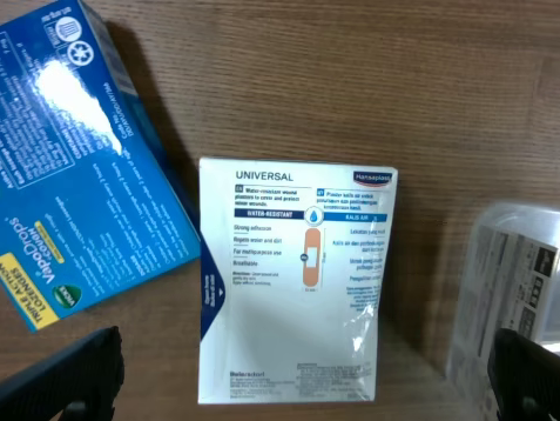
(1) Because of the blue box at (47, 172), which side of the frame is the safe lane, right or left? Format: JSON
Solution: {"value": "right"}
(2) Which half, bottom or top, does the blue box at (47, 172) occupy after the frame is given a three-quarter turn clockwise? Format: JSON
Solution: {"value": "bottom"}
